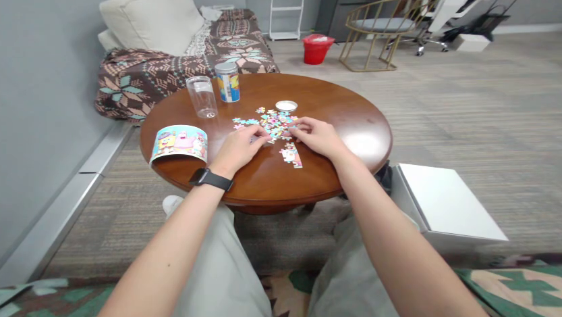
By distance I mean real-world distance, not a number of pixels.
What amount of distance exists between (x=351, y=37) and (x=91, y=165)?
262.4cm

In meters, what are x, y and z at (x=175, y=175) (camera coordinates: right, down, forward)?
(-0.193, 0.043, 0.366)

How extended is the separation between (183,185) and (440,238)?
0.892 metres

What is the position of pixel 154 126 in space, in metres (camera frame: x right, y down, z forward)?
(-0.307, -0.101, 0.462)

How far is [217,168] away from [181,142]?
0.105 meters

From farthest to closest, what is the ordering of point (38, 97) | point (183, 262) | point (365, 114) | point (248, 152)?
1. point (38, 97)
2. point (365, 114)
3. point (248, 152)
4. point (183, 262)

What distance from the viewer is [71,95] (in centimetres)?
82.3

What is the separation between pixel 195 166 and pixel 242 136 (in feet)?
0.383

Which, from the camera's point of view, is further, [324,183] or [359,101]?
[359,101]

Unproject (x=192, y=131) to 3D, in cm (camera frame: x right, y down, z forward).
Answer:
(-18.0, -7.2, 40.1)

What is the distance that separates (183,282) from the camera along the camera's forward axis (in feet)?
0.829

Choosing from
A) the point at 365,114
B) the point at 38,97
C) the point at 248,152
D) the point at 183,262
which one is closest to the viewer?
the point at 183,262

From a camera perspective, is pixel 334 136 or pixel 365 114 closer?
pixel 334 136

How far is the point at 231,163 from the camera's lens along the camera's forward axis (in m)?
0.339

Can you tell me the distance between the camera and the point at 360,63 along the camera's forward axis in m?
2.098

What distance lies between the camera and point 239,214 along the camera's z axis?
0.912 meters

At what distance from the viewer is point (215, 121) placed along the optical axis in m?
0.535

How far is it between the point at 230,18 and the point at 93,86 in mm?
2029

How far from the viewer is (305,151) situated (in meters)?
0.428

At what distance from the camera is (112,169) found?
1.019m

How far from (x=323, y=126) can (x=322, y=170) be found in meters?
0.107

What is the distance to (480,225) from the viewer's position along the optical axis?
0.859 metres
